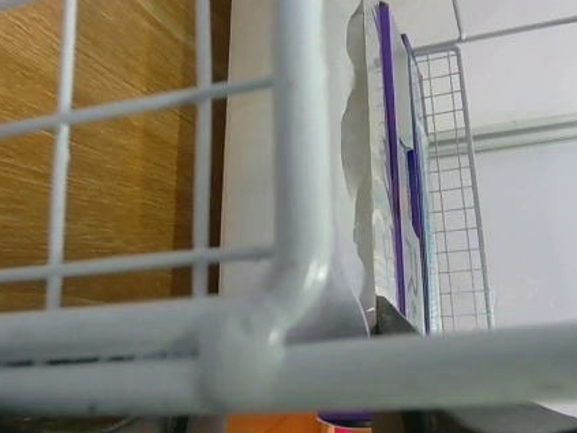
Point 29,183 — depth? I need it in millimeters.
101 millimeters
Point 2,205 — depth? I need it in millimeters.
95 millimeters
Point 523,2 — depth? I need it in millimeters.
485 millimeters
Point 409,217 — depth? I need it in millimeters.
252 millimeters
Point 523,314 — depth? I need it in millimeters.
693 millimeters
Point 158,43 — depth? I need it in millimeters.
146 millimeters
